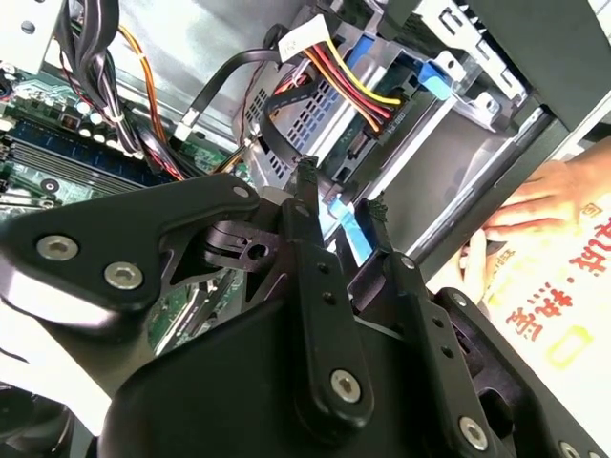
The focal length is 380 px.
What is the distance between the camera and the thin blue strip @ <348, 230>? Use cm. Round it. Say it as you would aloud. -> fifteen centimetres
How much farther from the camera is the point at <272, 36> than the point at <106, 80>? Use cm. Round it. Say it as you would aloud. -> seven centimetres
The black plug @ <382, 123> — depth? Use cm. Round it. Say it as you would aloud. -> seventeen centimetres
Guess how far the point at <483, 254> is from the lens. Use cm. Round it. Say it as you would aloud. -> forty-three centimetres
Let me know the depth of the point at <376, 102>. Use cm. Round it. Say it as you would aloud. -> seventeen centimetres
